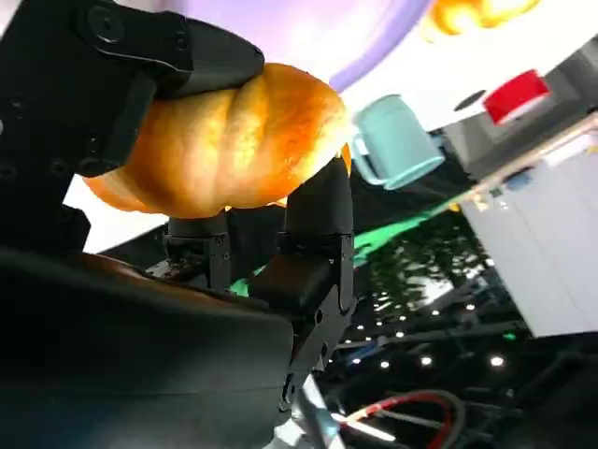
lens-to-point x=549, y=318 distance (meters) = 2.15
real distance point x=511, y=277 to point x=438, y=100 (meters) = 2.17
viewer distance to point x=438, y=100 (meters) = 0.53
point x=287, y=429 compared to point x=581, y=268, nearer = point x=287, y=429
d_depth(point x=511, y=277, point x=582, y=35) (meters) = 1.75
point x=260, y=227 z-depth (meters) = 0.80
